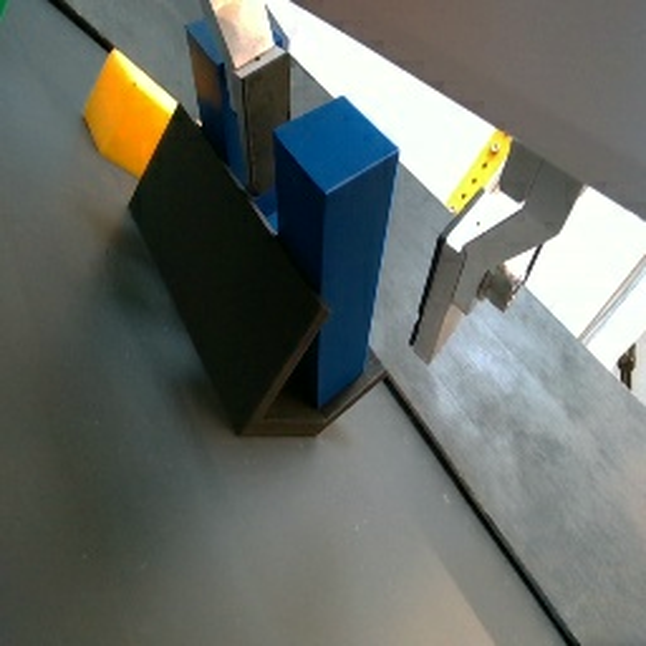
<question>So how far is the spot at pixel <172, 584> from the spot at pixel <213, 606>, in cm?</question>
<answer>1.1</answer>
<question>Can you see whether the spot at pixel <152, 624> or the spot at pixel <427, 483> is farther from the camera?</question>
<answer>spot at pixel <427, 483></answer>
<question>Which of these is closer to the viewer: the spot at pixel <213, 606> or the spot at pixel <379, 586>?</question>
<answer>spot at pixel <213, 606></answer>
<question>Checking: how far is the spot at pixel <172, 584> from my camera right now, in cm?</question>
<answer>9.1</answer>
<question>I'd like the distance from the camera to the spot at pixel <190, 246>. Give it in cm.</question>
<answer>17.4</answer>
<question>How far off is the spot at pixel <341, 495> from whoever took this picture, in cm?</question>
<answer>17.6</answer>
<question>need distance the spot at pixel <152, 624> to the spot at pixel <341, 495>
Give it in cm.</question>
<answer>10.5</answer>
